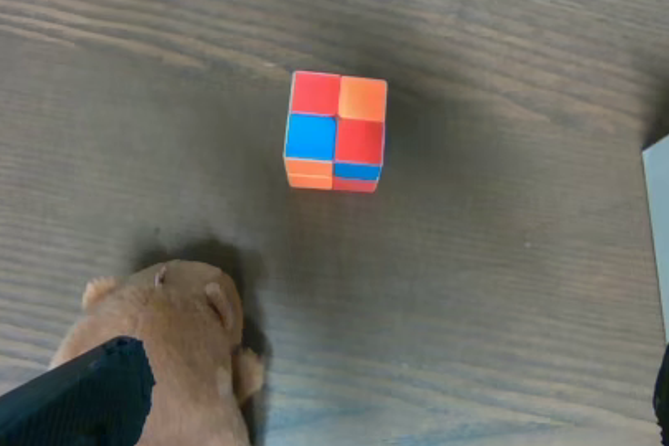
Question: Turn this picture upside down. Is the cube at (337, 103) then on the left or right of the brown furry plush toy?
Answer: left

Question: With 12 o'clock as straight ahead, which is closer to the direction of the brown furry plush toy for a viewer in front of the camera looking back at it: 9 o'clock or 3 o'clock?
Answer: 3 o'clock

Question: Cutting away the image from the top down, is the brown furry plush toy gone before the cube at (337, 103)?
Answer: no

